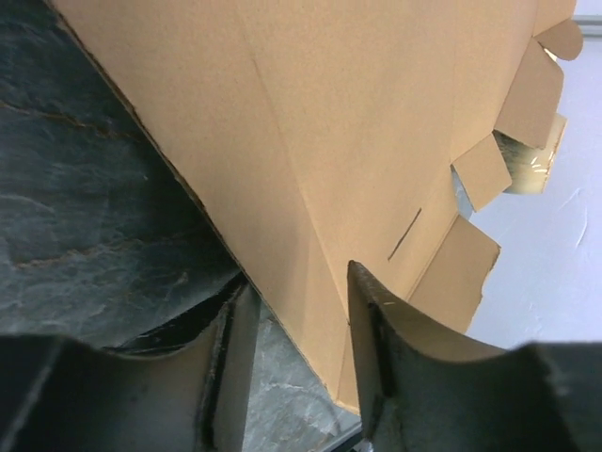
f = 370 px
What distance is the spot at (329,60) from the camera at (cm)? Answer in a sentence. In this image, the depth of the spot at (329,60) is roughly 15.5 centimetres.
What distance is the spot at (530,330) from the camera at (cm)? Answer in a sentence. In this image, the depth of the spot at (530,330) is roughly 58.2 centimetres.
What distance is the spot at (248,420) from the camera at (cm)? Answer in a sentence. In this image, the depth of the spot at (248,420) is roughly 19.8 centimetres.
What distance is the spot at (69,72) from the camera at (cm)? Answer in a sentence. In this image, the depth of the spot at (69,72) is roughly 8.0 centimetres.
What distance is the spot at (133,43) from the camera at (cm)? Answer in a sentence. In this image, the depth of the spot at (133,43) is roughly 8.6 centimetres.
What distance is the spot at (553,302) from the camera at (cm)? Answer in a sentence. In this image, the depth of the spot at (553,302) is roughly 57.8 centimetres.
How distant is the spot at (248,420) from the spot at (501,284) (cm)? Answer in a sentence. The distance of the spot at (501,284) from the spot at (248,420) is about 54.9 centimetres.
Depth estimate for the spot at (501,284), please. (Unit: cm) Answer in a sentence. The range from the camera to the spot at (501,284) is 61.4 centimetres.
